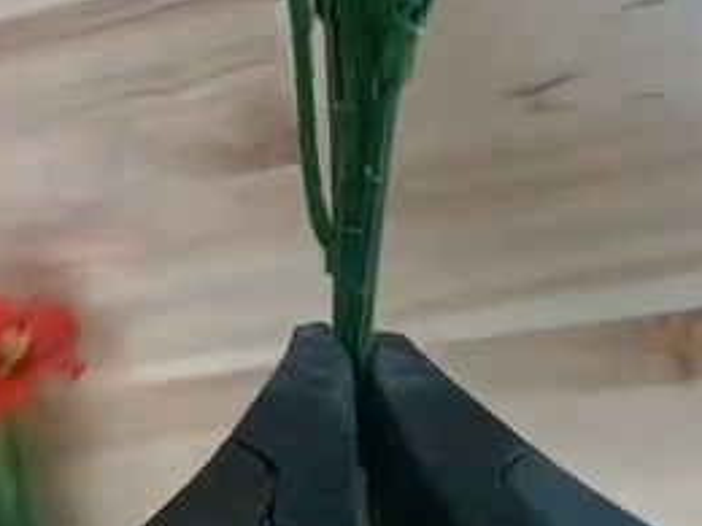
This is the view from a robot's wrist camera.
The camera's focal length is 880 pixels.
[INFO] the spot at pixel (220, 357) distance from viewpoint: 7.9 inches.
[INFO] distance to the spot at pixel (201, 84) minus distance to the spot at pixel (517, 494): 4.6 inches.
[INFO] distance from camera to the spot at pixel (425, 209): 7.4 inches.
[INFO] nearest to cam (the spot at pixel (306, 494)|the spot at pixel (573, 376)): The spot at pixel (306, 494).
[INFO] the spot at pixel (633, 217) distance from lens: 7.3 inches.
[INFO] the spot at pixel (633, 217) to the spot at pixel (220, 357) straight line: 3.7 inches.
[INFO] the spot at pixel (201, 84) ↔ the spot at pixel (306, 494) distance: 5.3 inches.
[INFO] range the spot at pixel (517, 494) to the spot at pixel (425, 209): 4.9 inches.
